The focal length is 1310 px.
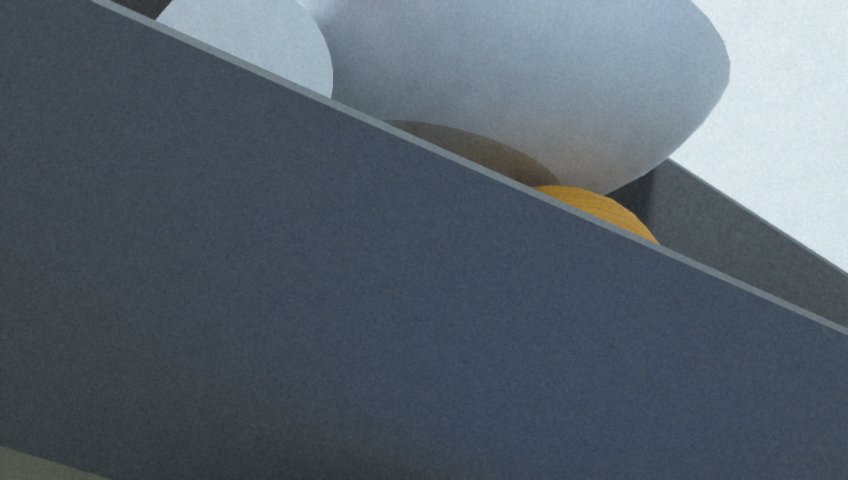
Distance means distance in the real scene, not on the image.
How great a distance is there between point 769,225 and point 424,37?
16.5 centimetres

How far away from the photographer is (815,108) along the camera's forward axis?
3.098 metres

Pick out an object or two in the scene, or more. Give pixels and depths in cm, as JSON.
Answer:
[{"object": "bowl", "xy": [532, 80], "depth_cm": 32.3}]

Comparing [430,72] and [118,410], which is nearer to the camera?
[118,410]

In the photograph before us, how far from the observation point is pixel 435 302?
0.231 meters

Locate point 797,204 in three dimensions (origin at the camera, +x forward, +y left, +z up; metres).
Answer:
(3.151, -0.900, 0.086)

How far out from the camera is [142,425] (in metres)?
0.225

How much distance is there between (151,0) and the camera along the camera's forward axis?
44.7 centimetres

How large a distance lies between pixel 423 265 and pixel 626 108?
0.124 m

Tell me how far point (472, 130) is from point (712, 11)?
2825 mm

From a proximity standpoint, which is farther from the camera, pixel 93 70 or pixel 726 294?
pixel 726 294

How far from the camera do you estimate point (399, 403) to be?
23.5cm

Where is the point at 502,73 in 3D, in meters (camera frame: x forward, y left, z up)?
(0.322, -0.019, 0.041)

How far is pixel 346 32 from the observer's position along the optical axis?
1.089 feet

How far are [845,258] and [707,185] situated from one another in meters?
2.869

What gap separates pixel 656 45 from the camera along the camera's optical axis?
1.070 feet

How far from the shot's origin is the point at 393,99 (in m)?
0.335

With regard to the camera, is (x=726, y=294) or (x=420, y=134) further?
(x=420, y=134)
